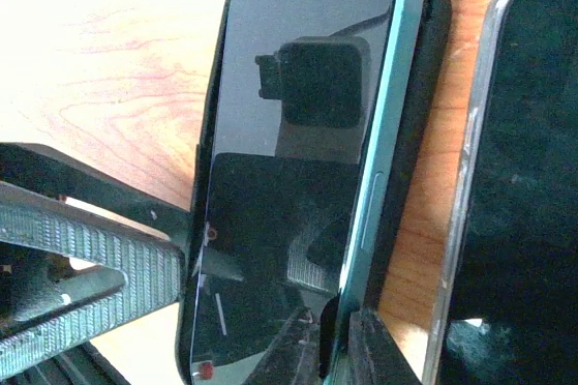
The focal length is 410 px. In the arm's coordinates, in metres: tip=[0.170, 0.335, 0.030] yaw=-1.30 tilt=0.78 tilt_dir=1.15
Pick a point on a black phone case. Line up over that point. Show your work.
Black phone case: pixel (435, 19)
Spot straight below the gripper: (336, 323)
Offset right in the image: about 0.021 m
Offset up in the image: about 0.069 m
Image right, in the arm's axes = (cos(yaw), sin(yaw)) = (cos(-1.30), sin(-1.30)) = (0.267, -0.964)
Image up, in the arm's axes = (-sin(yaw), cos(yaw)) = (0.964, 0.267)
Move = offset right * image right + offset up * image up = 0.021 * (0.267, -0.964) + 0.069 * (0.964, 0.267) = (0.072, -0.002) m
Goal = tip + move = (0.170, 0.335) + (0.072, -0.002) = (0.242, 0.333) m
Length of the move = sqrt(0.072^2 + (-0.002)^2) = 0.072 m
Lined up already (within 0.02 m)? 0.072 >= 0.02, so no
